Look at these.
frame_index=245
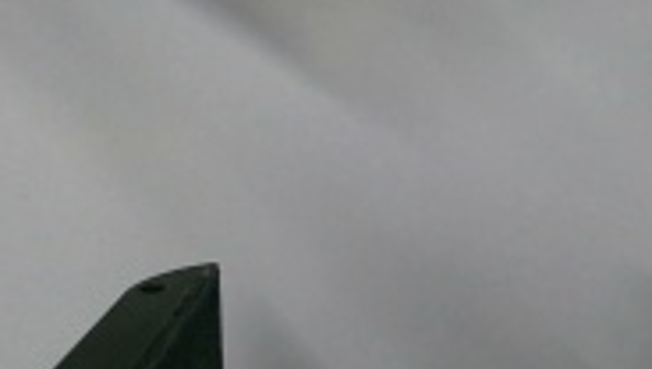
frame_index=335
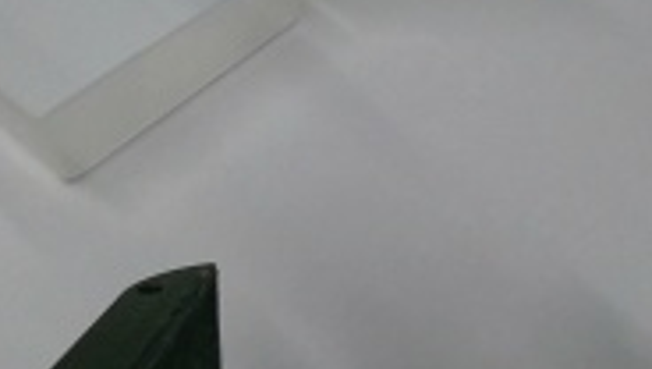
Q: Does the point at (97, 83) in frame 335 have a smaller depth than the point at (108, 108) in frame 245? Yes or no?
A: No.
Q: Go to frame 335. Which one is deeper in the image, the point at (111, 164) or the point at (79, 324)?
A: point at (111, 164)
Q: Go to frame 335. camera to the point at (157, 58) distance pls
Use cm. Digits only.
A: 18.7
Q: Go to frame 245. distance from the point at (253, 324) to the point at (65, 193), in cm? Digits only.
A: 4.5
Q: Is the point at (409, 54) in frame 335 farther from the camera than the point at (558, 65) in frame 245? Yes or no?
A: Yes.
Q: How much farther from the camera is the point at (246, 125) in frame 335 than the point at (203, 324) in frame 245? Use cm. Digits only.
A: 8.8
